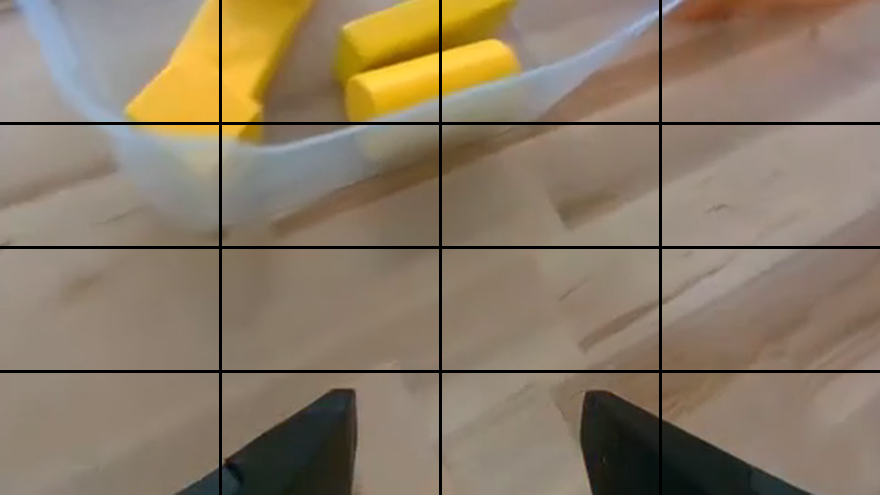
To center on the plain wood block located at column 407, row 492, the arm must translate left.
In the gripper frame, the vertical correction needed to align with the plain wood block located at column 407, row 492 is 7.3cm down.
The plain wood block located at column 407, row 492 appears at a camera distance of 20.8cm.
